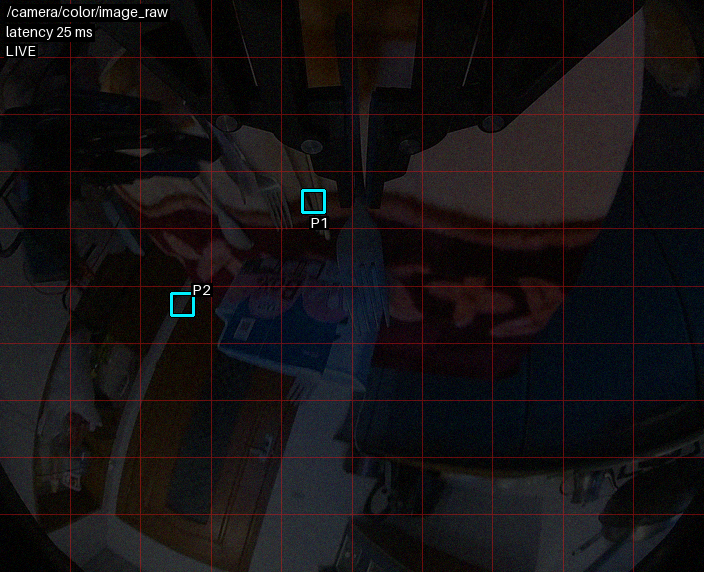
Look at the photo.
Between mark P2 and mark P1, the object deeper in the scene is mark P2.
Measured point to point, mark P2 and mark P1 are 159.3 centimeters apart.
